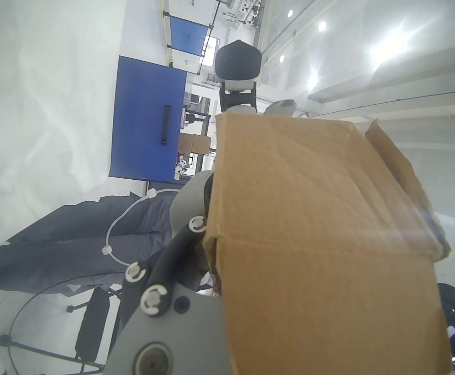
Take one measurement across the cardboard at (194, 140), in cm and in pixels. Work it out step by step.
Real size ≈ 8.0 cm
Edge pixels: (193, 152), (195, 134)
Size in pixels = √((195 - 193)² + (152 - 134)²) = 18 px
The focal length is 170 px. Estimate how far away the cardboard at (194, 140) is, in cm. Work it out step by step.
Distance from the camera = focal length · real size / size in pixels = 170 · 8.0 / 18 = 75.6 cm
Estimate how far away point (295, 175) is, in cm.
7.6
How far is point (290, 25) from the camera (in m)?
4.39
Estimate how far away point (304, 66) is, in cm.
477.7
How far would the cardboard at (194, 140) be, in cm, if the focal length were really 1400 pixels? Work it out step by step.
Distance from the camera = focal length · real size / size in pixels = 1400 · 8.0 / 18 = 622.2 cm
